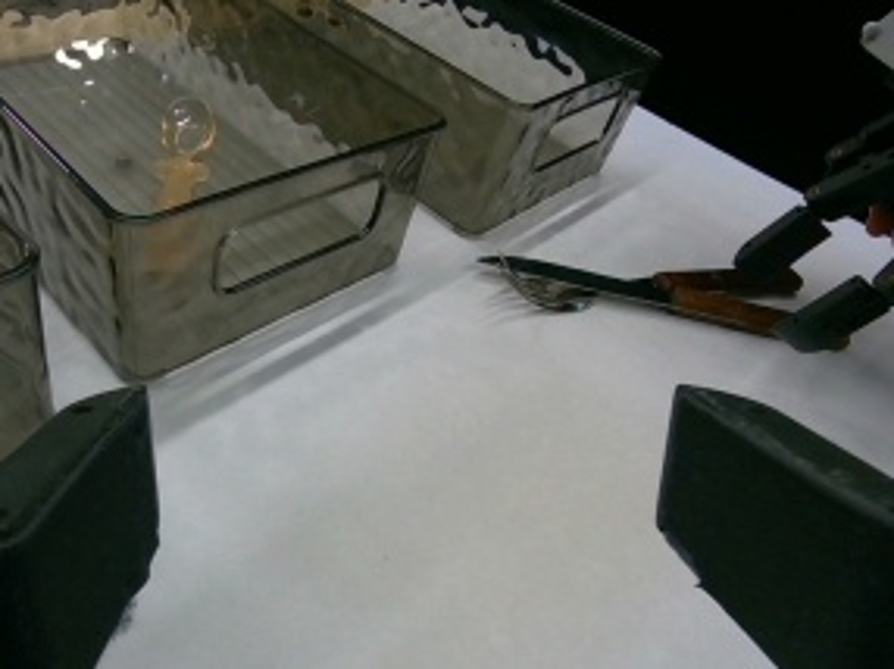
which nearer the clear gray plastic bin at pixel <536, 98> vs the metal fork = metal fork
